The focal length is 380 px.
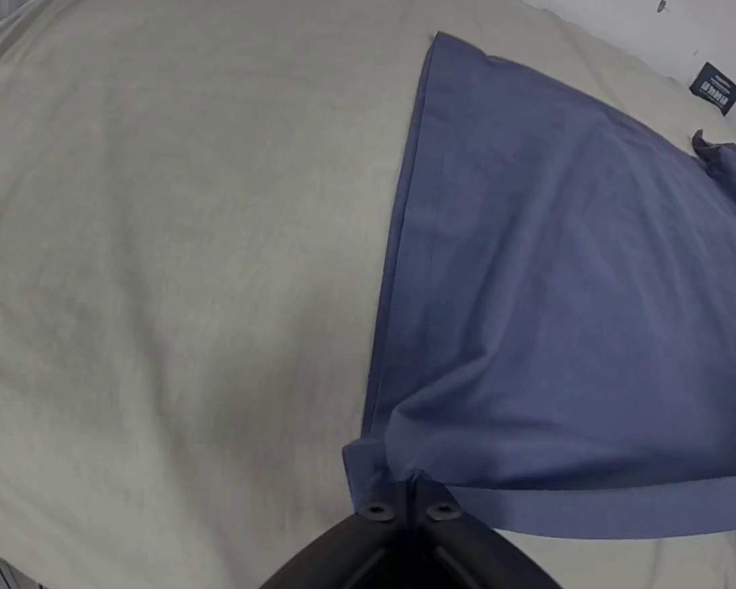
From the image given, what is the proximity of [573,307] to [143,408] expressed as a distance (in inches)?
10.03

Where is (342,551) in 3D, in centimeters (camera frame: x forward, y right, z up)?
(6.8, -0.6, -5.3)

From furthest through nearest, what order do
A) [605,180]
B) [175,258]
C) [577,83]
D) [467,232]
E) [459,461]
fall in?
[577,83] > [605,180] > [467,232] > [175,258] > [459,461]

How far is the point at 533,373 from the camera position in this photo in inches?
7.83

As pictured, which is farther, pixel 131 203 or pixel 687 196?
pixel 687 196

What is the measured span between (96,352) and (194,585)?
0.397ft

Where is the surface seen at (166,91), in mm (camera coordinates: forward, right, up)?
(268, -171, 171)

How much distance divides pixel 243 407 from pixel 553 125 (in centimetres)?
35.2

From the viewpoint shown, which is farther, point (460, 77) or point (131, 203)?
point (460, 77)

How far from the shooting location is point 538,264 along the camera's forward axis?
0.233 meters

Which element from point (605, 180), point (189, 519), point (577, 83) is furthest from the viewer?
point (577, 83)

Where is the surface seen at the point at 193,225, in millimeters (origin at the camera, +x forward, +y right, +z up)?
(207, -101, 41)

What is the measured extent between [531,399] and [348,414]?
100 millimetres

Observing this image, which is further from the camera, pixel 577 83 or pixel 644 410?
pixel 577 83

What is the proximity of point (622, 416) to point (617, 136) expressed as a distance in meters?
0.313

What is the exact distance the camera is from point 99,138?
23.4cm

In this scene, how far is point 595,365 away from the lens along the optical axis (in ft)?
0.691

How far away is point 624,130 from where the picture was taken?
0.354 meters

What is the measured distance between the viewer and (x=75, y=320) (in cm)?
16.9

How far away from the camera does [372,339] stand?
192mm

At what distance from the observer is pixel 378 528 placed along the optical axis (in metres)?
0.078

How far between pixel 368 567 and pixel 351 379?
0.383 ft

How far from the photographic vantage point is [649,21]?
68.1 centimetres
